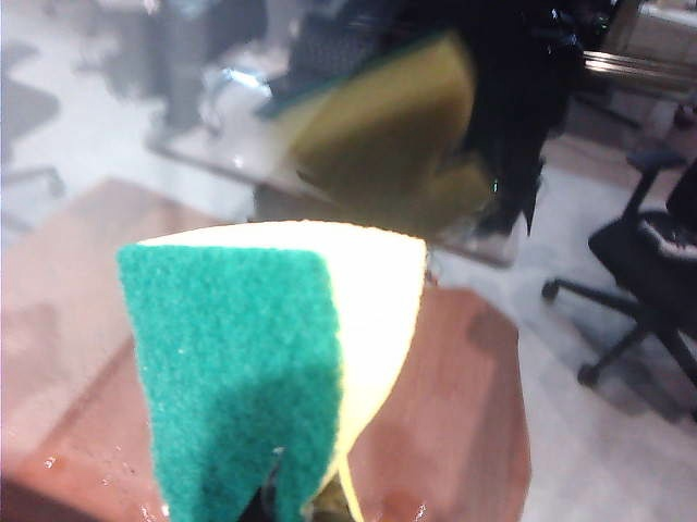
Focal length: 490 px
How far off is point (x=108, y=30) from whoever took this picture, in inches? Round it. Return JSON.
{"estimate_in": 31}
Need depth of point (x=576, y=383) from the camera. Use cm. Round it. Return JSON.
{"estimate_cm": 164}
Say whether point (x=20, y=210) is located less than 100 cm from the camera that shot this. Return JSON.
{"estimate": true}
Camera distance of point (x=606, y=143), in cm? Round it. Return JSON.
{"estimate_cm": 313}
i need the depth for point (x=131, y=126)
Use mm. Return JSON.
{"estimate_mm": 916}
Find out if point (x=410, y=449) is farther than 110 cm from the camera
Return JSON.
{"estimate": false}
